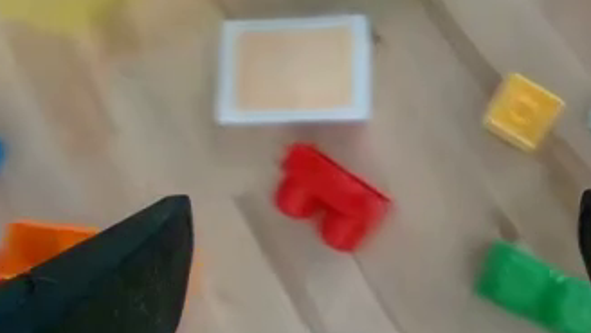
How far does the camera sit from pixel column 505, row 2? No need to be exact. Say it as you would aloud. thirty-five centimetres
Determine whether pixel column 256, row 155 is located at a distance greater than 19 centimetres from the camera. yes
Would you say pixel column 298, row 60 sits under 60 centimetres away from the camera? yes
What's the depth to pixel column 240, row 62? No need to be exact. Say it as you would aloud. thirty-six centimetres
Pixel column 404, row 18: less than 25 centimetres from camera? no
